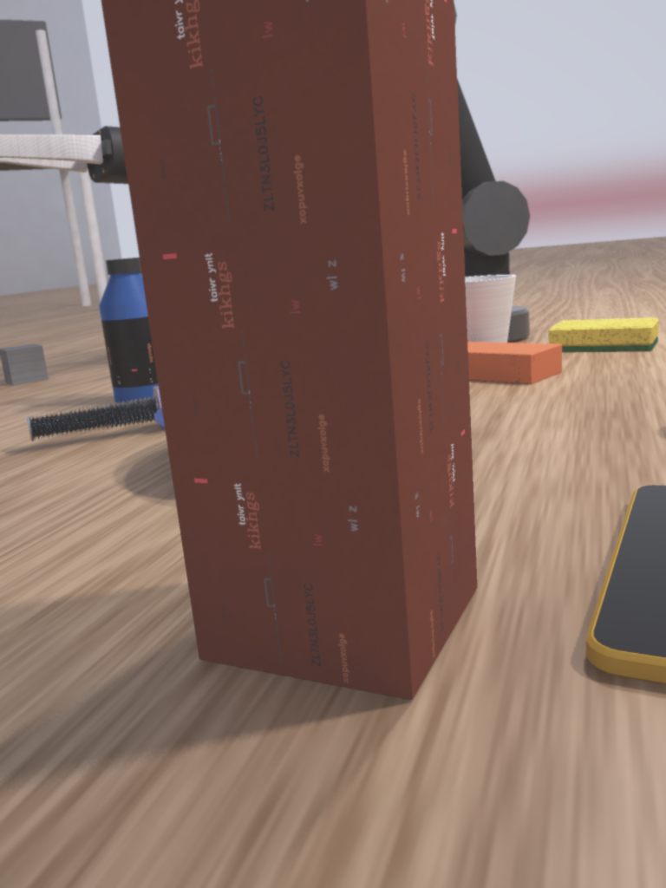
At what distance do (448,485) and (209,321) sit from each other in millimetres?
88

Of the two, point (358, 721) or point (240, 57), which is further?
point (358, 721)

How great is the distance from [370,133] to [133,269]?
21.17 inches

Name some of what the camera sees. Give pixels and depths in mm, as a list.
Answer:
- bottle (127, 332): 664 mm
- block (23, 364): 858 mm

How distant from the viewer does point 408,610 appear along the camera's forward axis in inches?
7.89

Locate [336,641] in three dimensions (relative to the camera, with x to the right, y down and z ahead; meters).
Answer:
(0.001, 0.056, 0.212)

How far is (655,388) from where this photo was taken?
55.8 centimetres

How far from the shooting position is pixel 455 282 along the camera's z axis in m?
0.231

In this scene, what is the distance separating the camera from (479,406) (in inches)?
21.64

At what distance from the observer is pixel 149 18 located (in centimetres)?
18.5

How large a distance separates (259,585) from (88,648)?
7.5 centimetres

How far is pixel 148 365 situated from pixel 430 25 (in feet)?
1.688

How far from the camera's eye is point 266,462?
20.6cm

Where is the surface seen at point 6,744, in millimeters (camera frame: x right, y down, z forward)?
(-89, 82, 204)

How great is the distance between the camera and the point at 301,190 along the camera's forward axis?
0.590 feet

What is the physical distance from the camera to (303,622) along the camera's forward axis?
8.48 inches

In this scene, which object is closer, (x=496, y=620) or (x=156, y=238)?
(x=156, y=238)
